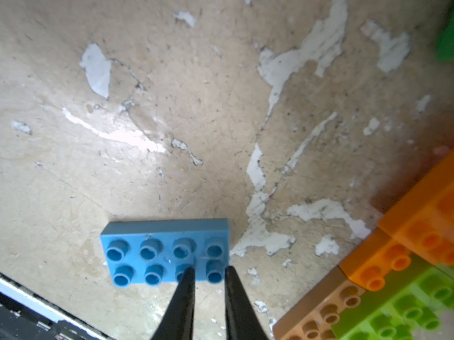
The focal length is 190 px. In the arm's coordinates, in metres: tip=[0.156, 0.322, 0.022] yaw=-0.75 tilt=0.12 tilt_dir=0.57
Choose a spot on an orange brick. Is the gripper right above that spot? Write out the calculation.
Orange brick: at (380, 255)
Going straight down, the gripper lands at: (209, 274)
Gap right in the picture: about 0.090 m
Gap up in the picture: about 0.007 m
Picture right, in the arm's axes = (cos(yaw), sin(yaw)) = (cos(-0.75), sin(-0.75)) = (0.732, -0.682)
Picture up, in the arm's axes = (-sin(yaw), cos(yaw)) = (0.682, 0.732)
Move = gap right * picture right + gap up * picture up = 0.090 * (0.732, -0.682) + 0.007 * (0.682, 0.732) = (0.071, -0.056) m
Goal = tip + move = (0.156, 0.322) + (0.071, -0.056) = (0.227, 0.266) m
Length of the move = sqrt(0.071^2 + (-0.056)^2) = 0.090 m
Lined up (within 0.02 m)? 0.090 >= 0.02, so no
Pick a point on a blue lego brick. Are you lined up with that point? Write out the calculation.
Blue lego brick: at (151, 250)
Going straight down, the gripper lands at: (209, 274)
Gap right in the picture: about -0.030 m
Gap up in the picture: about 0.010 m
Picture right, in the arm's axes = (cos(yaw), sin(yaw)) = (cos(-0.75), sin(-0.75)) = (0.732, -0.682)
Picture up, in the arm's axes = (-sin(yaw), cos(yaw)) = (0.682, 0.732)
Move = gap right * picture right + gap up * picture up = -0.030 * (0.732, -0.682) + 0.010 * (0.682, 0.732) = (-0.015, 0.028) m
Goal = tip + move = (0.156, 0.322) + (-0.015, 0.028) = (0.141, 0.350) m
Length of the move = sqrt((-0.015)^2 + 0.028^2) = 0.032 m
Lined up (within 0.02 m)? 0.032 >= 0.02, so no
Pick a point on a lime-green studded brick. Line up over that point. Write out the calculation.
Lime-green studded brick: at (399, 308)
Going straight down, the gripper lands at: (209, 274)
Gap right in the picture: about 0.098 m
Gap up in the picture: about -0.016 m
Picture right, in the arm's axes = (cos(yaw), sin(yaw)) = (cos(-0.75), sin(-0.75)) = (0.732, -0.682)
Picture up, in the arm's axes = (-sin(yaw), cos(yaw)) = (0.682, 0.732)
Move = gap right * picture right + gap up * picture up = 0.098 * (0.732, -0.682) + (-0.016) * (0.682, 0.732) = (0.061, -0.079) m
Goal = tip + move = (0.156, 0.322) + (0.061, -0.079) = (0.217, 0.243) m
Length of the move = sqrt(0.061^2 + (-0.079)^2) = 0.100 m
Lined up before moving (within 0.02 m)? 0.100 >= 0.02, so no
